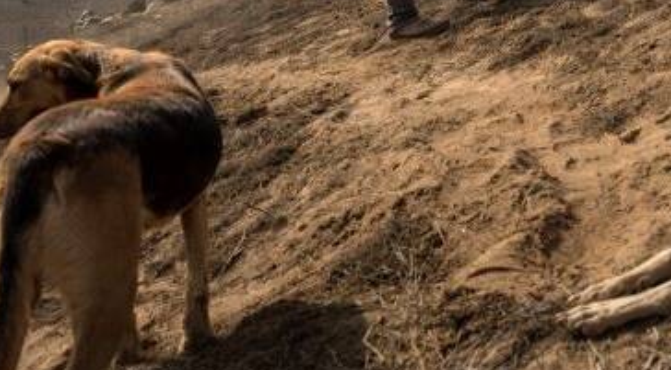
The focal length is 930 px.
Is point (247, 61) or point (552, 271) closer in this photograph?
point (552, 271)

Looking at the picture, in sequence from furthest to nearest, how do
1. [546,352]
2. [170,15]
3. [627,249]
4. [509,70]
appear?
[170,15]
[509,70]
[627,249]
[546,352]

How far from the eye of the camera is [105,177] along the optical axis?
3011 mm

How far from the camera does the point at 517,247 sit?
358cm

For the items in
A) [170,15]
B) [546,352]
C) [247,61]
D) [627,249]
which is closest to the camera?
[546,352]

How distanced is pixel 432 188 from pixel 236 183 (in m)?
1.47

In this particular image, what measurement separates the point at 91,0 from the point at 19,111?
22.3 meters

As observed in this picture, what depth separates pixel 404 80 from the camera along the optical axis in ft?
19.5

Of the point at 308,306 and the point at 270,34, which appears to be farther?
the point at 270,34

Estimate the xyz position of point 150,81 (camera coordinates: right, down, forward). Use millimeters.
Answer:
(-771, -431, 3884)

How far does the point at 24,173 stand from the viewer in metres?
2.90

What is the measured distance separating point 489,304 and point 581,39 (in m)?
2.80

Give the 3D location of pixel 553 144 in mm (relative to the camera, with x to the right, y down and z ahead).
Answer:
(1046, -195, 4432)

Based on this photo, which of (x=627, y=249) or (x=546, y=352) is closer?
(x=546, y=352)

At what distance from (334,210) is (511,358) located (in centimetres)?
172

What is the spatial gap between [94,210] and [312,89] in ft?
11.8

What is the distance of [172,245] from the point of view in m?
4.92

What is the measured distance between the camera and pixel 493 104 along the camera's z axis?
5.08 meters

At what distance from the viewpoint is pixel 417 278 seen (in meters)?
3.65

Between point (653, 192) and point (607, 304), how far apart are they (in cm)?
97

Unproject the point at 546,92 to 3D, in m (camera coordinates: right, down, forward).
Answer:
(1.15, -0.50, 5.01)

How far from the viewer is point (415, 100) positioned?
551cm

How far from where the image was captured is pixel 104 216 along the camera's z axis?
297cm
